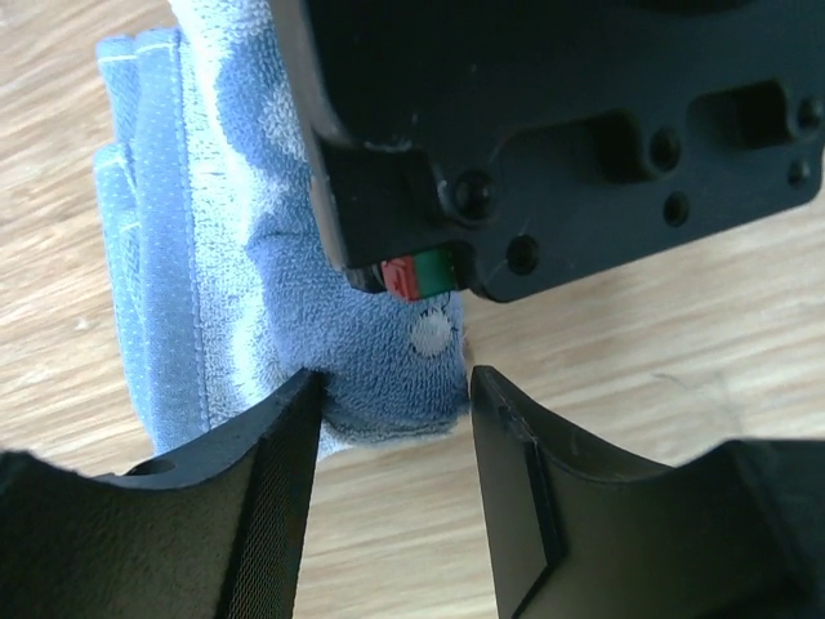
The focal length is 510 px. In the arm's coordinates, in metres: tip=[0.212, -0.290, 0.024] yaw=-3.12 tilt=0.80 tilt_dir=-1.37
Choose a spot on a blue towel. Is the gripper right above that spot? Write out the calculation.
Blue towel: at (233, 302)
Going straight down, the gripper lands at: (402, 374)
Error right in the picture ≈ -0.048 m
Error up in the picture ≈ 0.021 m
Picture right, in the arm's axes = (cos(yaw), sin(yaw)) = (cos(-3.12), sin(-3.12)) = (-1.000, -0.022)
Picture up, in the arm's axes = (-sin(yaw), cos(yaw)) = (0.022, -1.000)
Move = error right × picture right + error up × picture up = -0.048 × (-1.000, -0.022) + 0.021 × (0.022, -1.000) = (0.048, -0.020) m
New position = tip + move = (0.212, -0.290) + (0.048, -0.020) = (0.260, -0.310) m
Distance to move = √(0.048² + (-0.020)²) = 0.052 m
Lined up (within 0.02 m)? 0.052 ≥ 0.02, so no
